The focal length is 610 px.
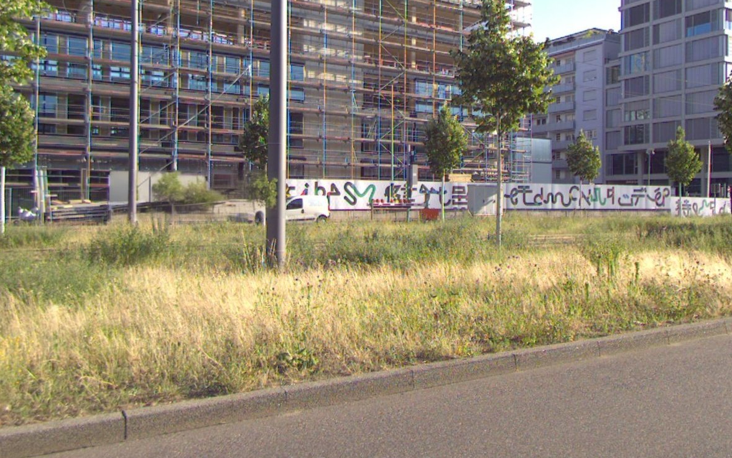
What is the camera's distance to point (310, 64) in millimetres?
49699

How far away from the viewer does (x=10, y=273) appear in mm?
7544

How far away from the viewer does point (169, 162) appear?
1726 inches

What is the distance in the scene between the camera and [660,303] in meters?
7.20

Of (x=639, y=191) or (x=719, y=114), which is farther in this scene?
(x=639, y=191)

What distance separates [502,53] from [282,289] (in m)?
7.26

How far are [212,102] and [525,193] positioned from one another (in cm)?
2615

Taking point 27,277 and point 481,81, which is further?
point 481,81

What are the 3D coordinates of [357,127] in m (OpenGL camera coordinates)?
(-0.77, 8.44, -52.25)

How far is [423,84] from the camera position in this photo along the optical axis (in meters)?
54.5

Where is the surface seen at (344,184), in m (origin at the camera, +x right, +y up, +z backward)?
(-1.52, 3.09, -43.95)

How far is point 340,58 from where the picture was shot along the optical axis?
48956 millimetres

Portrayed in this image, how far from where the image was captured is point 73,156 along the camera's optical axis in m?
40.9

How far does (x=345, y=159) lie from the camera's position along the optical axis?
4978 cm

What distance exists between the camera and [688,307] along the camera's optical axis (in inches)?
284

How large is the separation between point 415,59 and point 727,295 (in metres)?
60.4

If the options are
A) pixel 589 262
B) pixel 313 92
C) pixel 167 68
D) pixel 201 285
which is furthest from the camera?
pixel 313 92

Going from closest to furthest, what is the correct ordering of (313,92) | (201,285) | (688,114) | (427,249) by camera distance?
(201,285)
(427,249)
(313,92)
(688,114)

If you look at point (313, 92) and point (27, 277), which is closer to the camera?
point (27, 277)

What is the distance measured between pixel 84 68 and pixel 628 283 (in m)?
41.5

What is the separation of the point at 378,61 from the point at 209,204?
855 inches

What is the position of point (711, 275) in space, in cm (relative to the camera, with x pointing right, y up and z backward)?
(491, -63, -879)

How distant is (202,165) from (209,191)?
6.68m
